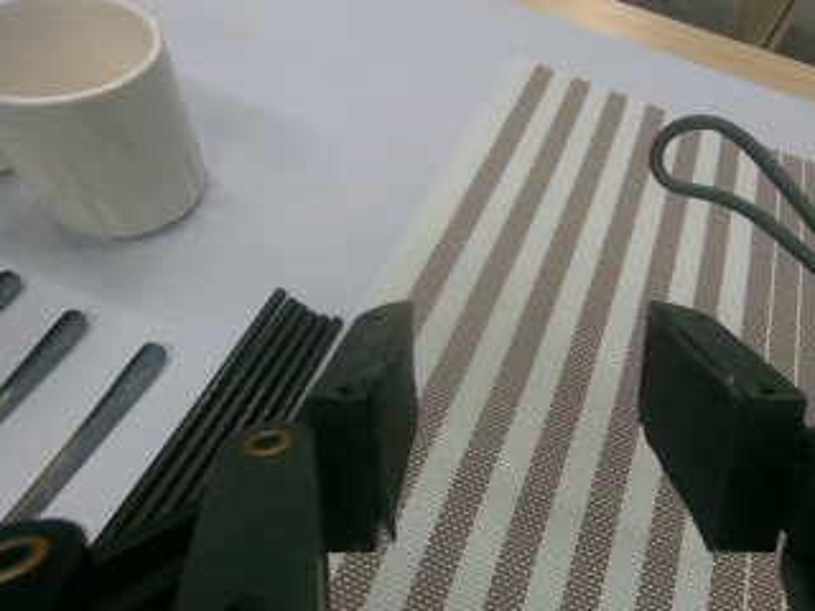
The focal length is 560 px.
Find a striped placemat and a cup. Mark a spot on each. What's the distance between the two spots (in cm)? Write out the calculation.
Striped placemat: at (551, 240), depth ≈ 25.1 cm
Cup: at (57, 70), depth ≈ 20.4 cm
Offset in the image plane ≈ 19.8 cm
Depth offset = 25.1 - 20.4 = 4.7 cm
Distance = √(offset in the image plane² + depth offset²) = √(19.8² + 4.7²) = 20.4 cm
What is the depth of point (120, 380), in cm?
18.7
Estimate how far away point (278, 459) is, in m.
0.065
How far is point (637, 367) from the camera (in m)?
0.220
